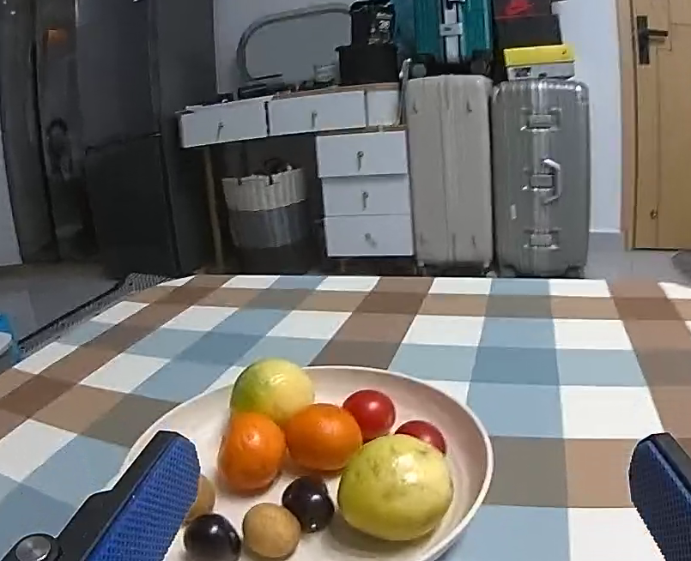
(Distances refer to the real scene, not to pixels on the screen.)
| point-to-point distance point (x=15, y=296)–point (x=474, y=430) | 114.3 inches |
| front-most of point (x=550, y=482), point (x=86, y=35) | point (x=550, y=482) |
| closest between the checked tablecloth near (x=605, y=385) and point (x=209, y=195) | the checked tablecloth near (x=605, y=385) |
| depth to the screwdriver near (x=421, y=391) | no screwdriver in view |
| real distance point (x=671, y=264) to the cream plate near (x=468, y=471) | 82.2 inches |
